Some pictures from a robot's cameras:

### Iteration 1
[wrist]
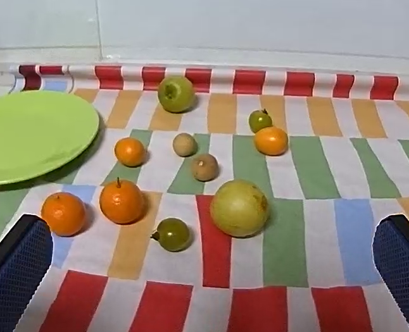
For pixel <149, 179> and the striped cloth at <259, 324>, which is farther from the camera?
pixel <149, 179>
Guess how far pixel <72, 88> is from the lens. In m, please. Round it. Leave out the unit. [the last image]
0.58

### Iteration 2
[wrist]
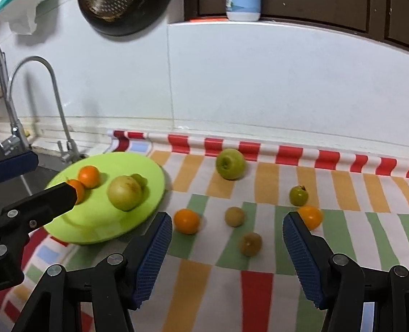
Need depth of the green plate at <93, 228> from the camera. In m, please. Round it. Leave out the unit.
0.27
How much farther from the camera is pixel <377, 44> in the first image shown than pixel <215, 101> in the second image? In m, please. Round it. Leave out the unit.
0.13

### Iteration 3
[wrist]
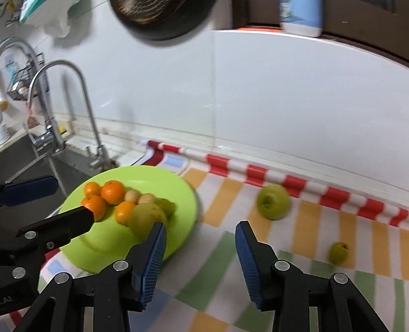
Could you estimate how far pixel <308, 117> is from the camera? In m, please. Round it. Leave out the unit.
0.26
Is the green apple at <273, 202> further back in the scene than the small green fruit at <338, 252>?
yes
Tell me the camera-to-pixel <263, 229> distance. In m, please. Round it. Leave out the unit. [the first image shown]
0.35

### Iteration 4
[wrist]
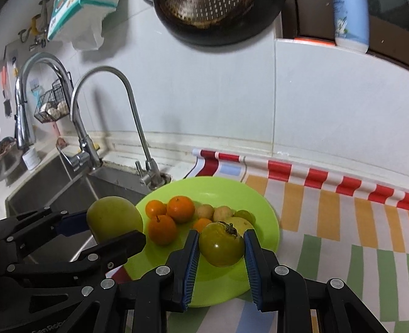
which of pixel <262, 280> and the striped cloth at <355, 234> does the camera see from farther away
striped cloth at <355, 234>

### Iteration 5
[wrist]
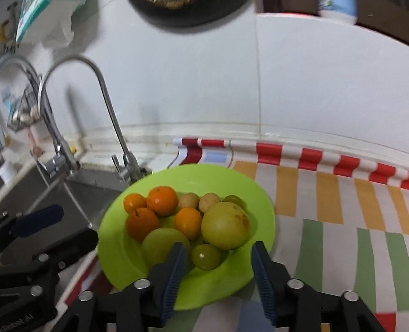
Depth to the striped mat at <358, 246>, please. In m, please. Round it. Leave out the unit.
0.16
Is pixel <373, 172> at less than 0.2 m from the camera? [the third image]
no
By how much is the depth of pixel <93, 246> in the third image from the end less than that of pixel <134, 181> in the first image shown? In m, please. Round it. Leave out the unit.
0.17

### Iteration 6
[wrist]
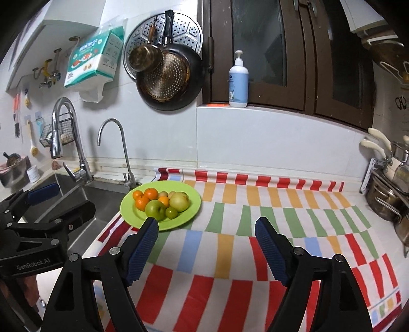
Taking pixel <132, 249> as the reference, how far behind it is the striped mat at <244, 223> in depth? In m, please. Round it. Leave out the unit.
0.28
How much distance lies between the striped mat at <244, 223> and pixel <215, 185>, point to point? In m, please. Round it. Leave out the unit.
0.18
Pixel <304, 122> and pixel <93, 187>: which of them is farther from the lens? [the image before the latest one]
pixel <93, 187>
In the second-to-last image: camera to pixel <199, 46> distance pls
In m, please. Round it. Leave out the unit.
0.27
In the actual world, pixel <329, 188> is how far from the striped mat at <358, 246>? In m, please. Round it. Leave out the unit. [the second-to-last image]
0.11
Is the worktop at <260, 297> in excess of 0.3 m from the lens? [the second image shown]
no
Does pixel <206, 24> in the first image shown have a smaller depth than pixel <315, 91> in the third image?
no
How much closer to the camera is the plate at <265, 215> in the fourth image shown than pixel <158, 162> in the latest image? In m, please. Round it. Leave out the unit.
0.32
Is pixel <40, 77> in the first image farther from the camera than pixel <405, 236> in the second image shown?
yes
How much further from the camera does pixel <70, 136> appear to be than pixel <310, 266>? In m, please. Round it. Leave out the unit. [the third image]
0.36
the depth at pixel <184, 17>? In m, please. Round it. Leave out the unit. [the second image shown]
0.37
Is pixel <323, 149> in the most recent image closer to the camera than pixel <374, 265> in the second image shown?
no
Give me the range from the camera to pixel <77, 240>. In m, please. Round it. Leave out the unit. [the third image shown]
0.23
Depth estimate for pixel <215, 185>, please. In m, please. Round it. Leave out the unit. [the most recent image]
0.51
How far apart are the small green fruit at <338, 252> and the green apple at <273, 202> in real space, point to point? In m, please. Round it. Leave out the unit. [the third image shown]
0.11
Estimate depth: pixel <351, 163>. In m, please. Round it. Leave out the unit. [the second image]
0.35
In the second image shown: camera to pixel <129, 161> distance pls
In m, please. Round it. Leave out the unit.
0.40
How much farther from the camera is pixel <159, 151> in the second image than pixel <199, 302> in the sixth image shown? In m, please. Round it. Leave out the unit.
0.26
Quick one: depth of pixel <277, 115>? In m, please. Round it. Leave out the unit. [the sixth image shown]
0.42
